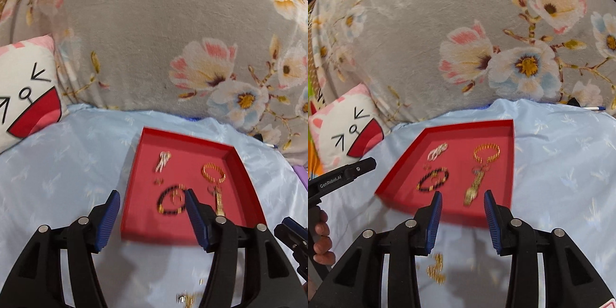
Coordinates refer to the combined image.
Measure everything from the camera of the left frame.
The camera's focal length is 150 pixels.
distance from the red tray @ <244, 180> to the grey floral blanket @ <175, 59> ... 346 mm
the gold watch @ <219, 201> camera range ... 260 mm
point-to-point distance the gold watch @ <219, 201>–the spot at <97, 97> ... 457 mm
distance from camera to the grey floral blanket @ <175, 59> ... 329 mm
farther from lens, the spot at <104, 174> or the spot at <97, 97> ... the spot at <97, 97>
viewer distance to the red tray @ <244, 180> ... 276 mm
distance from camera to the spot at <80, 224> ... 68 mm
